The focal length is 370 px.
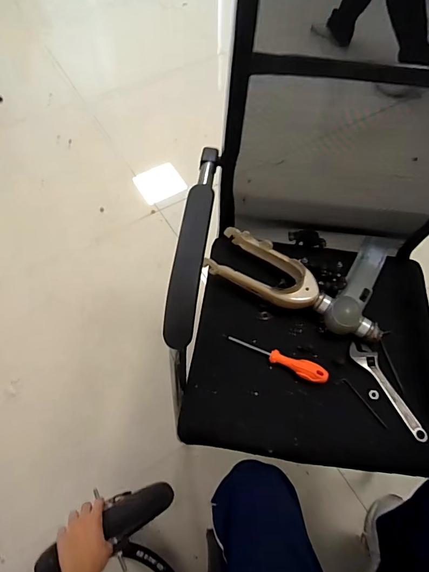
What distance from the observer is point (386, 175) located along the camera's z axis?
182.6 centimetres

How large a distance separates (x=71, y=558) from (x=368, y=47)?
7.772 feet

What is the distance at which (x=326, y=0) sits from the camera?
2.000 meters

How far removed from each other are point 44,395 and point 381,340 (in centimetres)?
97.5

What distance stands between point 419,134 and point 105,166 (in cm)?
153.5

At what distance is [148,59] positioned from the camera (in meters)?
2.236

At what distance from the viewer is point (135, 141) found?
1.545 m

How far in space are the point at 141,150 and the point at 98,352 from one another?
0.841 metres

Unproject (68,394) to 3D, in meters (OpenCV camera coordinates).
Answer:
(-0.450, 0.335, 1.146)

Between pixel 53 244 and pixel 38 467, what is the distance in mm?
768

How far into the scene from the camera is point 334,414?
643mm

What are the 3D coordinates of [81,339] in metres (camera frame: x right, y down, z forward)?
(-0.443, 0.178, 1.237)

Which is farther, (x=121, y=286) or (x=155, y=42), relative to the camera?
(x=155, y=42)

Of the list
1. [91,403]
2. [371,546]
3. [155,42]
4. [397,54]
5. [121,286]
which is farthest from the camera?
[155,42]

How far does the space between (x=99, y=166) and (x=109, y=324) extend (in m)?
0.711

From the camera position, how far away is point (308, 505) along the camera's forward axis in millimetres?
986

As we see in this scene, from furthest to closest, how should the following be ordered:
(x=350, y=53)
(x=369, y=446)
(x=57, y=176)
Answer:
1. (x=350, y=53)
2. (x=57, y=176)
3. (x=369, y=446)

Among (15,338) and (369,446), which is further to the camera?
(15,338)

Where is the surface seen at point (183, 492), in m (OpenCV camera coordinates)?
(-0.081, 0.541, 0.972)

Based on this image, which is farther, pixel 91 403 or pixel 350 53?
pixel 350 53

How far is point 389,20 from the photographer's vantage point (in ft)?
5.493

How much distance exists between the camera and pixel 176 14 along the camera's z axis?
2345 mm

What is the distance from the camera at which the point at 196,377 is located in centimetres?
67.7
